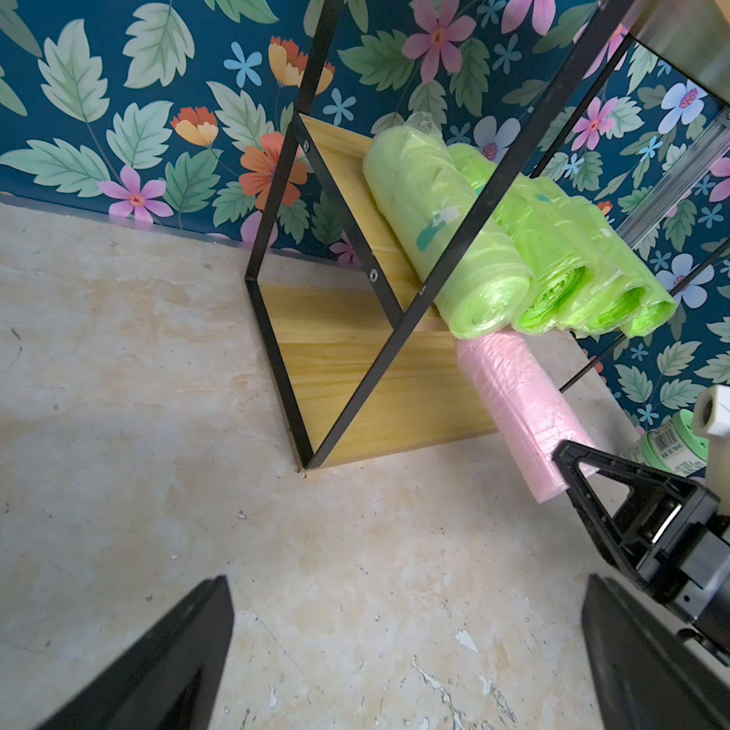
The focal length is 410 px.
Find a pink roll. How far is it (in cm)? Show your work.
Pixel: (534, 417)
Edge pixels: (496, 424), (556, 389)
Apparent size = √((556 - 496)² + (424 - 389)²) = 69 px
Physical size ≈ 5.2 cm
Distance from the camera = focal length · physical size / apparent size = 410 · 5.2 / 69 = 30.9 cm
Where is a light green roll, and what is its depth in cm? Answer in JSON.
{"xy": [424, 196], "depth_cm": 23.6}
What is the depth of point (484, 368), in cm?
31.4
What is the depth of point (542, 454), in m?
0.283
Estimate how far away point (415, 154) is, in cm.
25.1
